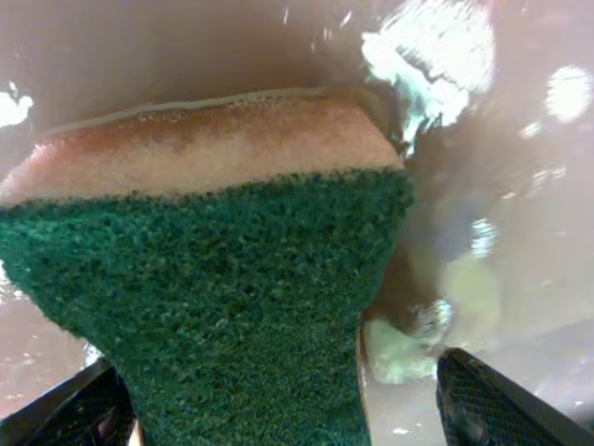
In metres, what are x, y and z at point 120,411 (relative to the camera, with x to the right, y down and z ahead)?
(-0.037, 0.040, 0.083)

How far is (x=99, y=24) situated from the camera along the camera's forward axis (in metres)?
0.06

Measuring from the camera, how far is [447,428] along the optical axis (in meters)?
0.09

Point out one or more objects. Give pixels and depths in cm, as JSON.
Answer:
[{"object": "green sponge", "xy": [214, 285], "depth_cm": 5.9}]

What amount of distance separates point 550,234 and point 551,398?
63 millimetres

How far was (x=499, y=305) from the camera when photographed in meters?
0.10

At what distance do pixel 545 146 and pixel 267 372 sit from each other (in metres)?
0.07

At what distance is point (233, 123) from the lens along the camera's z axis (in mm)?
60

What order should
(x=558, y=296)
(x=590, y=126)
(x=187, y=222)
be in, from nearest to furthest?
(x=187, y=222)
(x=590, y=126)
(x=558, y=296)

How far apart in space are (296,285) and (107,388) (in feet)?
0.15

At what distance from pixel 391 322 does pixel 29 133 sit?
0.08 m

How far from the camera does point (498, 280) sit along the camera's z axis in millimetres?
95

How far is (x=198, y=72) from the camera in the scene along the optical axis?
0.06 m

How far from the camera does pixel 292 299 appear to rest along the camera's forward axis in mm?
62

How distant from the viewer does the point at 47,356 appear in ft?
0.28

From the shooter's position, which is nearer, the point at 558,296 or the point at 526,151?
the point at 526,151

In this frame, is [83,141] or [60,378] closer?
[83,141]

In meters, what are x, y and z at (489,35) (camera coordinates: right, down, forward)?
(0.032, -0.031, 0.067)
